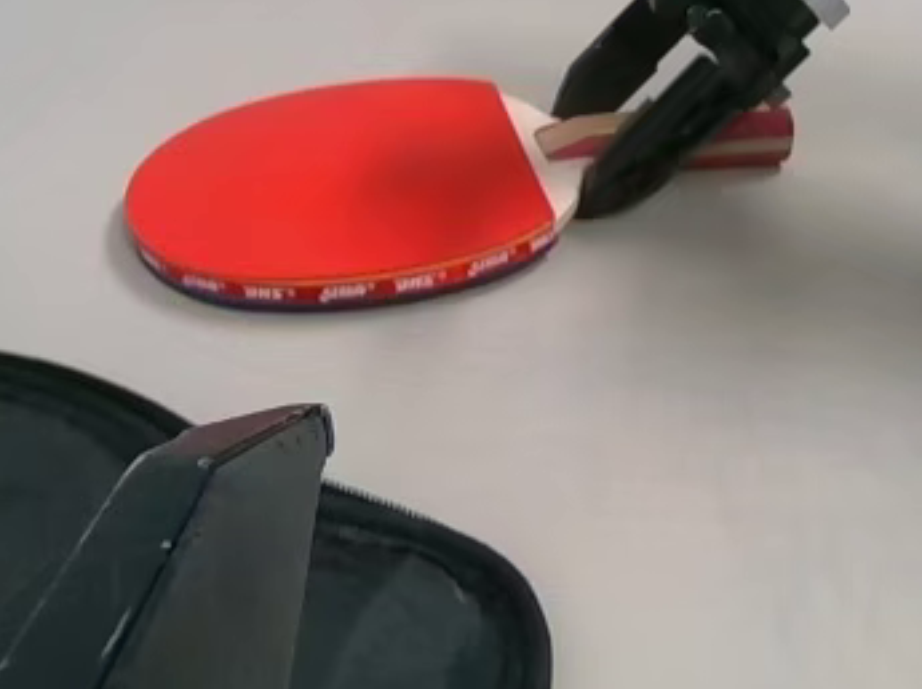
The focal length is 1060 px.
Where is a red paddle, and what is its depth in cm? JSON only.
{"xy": [383, 188], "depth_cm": 38.2}
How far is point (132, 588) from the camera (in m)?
0.064
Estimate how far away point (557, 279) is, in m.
0.359
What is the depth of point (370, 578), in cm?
25.3
